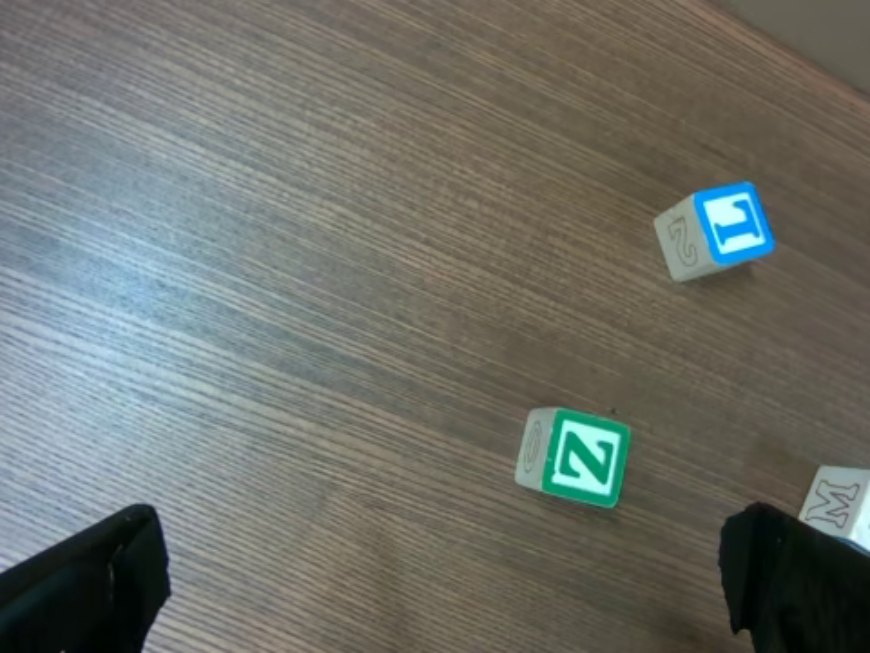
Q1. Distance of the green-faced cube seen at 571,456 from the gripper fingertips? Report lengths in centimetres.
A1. 12.1 cm

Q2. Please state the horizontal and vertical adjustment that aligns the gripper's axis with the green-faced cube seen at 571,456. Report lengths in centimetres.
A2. 4.2 cm right; 6.0 cm down

